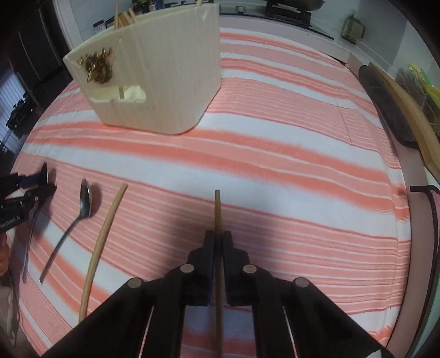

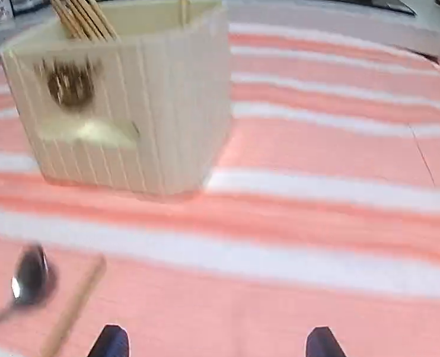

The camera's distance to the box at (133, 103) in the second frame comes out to 227 mm.
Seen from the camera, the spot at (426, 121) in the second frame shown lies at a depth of 351 mm.
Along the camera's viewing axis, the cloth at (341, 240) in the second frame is 233 mm out.
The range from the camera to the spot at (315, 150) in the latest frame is 315 mm.
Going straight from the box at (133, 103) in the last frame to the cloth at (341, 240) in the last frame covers 163 mm.
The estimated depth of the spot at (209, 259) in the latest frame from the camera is 227 mm.
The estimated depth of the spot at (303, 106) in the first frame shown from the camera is 186 mm.
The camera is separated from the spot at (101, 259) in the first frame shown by 123 mm.
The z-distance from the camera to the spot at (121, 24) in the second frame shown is 323 mm.
